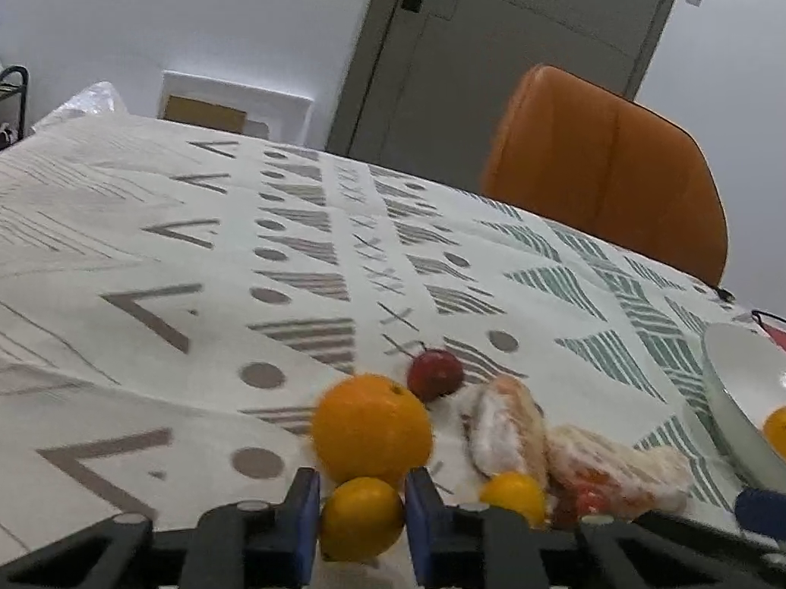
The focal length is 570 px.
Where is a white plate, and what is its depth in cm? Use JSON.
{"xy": [752, 376], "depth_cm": 35.4}
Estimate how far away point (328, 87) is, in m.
1.550
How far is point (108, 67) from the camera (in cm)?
144.5
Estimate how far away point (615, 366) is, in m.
0.323
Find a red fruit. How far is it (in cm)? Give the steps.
Pixel: (436, 373)
Opposite edges: (425, 350), (443, 396)
Span in the image = √((443 - 425)² + (396 - 350)²) = 49 px
Physical span ≈ 2.1 cm
Distance = focal length · physical span / span in the image = 570 · 2.1 / 49 = 24.4 cm
